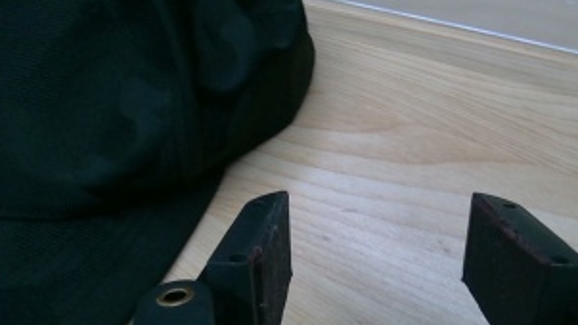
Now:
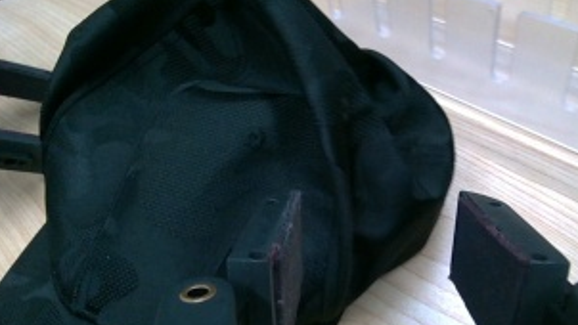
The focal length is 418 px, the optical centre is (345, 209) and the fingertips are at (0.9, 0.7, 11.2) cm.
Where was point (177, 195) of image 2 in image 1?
[16, 65]
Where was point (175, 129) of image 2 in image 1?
[5, 4]
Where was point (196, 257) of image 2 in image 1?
[45, 122]
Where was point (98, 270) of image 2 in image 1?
out of view
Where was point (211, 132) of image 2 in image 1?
[44, 2]
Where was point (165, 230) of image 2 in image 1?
[8, 100]
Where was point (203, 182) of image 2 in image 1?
[43, 50]
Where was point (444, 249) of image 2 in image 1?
[320, 118]
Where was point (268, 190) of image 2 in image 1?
[114, 56]
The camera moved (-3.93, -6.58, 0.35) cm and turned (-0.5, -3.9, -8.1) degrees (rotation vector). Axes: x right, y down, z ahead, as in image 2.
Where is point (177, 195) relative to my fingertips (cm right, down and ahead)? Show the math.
Match in image 1: (16, 65)
Lens distortion: small
Without the rotation = (16, 65) rotated by (0.5, 3.9, 8.1) degrees = (81, 27)
Parallax in y = 27 - 195 = -168 px
Pixels from centre = 27 - 209 = -182 px
Depth = (focal length · move down - pixels from centre · move ahead) / parallax = (418 · (-6.58) - (-182) · 0.35) / (-168) = (-2750.44 - (-63.7)) / (-168) = -2686.74 / (-168) = 16.0 cm
Right of the camera = (x - centre x) · depth / focal length = (177 - 345) · 16.0 / 418 = -6.4 cm
Down from the camera = (y - centre y) · depth / focal length = (195 - 209) · 16.0 / 418 = -0.5 cm
Offset = (right, down, depth) - fingertips = (-6.4, -0.5, 16.0) - (0.9, 0.7, 11.2) = (-7.3, -1.2, 4.8) cm
If I closed now, would that point be between the fingertips? no
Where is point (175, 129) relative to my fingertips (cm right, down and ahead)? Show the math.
Match in image 1: (5, 4)
Lens distortion: small
Without the rotation = (5, 4) rotated by (0.5, 3.9, 8.1) degrees = (79, -33)
Parallax in y = -33 - 129 = -162 px
Pixels from centre = -33 - 209 = -242 px
Depth = (focal length · move down - pixels from centre · move ahead) / parallax = (418 · (-6.58) - (-242) · 0.35) / (-162) = (-2750.44 - (-84.7)) / (-162) = -2665.74 / (-162) = 16.5 cm
Right of the camera = (x - centre x) · depth / focal length = (175 - 345) · 16.5 / 418 = -6.7 cm
Down from the camera = (y - centre y) · depth / focal length = (129 - 209) · 16.5 / 418 = -3.2 cm
Offset = (right, down, depth) - fingertips = (-6.7, -3.2, 16.5) - (0.9, 0.7, 11.2) = (-7.6, -3.9, 5.3) cm
If I closed now, would that point be between the fingertips? no
